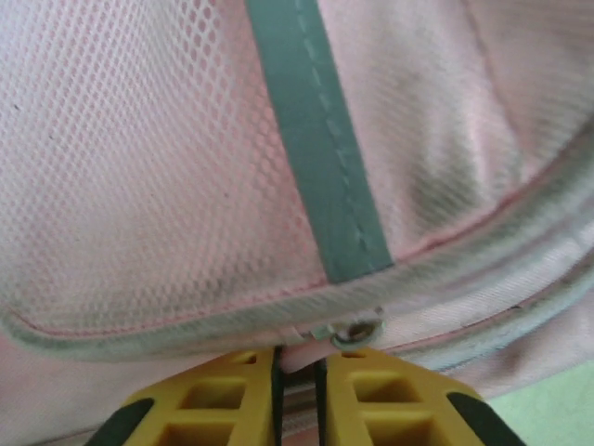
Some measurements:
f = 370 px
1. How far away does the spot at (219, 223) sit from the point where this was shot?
~7.1 cm.
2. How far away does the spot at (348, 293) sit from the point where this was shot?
~6.6 cm.
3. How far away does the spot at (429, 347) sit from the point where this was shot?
~8.5 cm.
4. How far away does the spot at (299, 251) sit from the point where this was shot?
~6.8 cm.
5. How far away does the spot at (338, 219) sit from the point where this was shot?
~6.5 cm.
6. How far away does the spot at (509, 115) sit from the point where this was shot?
~6.3 cm.
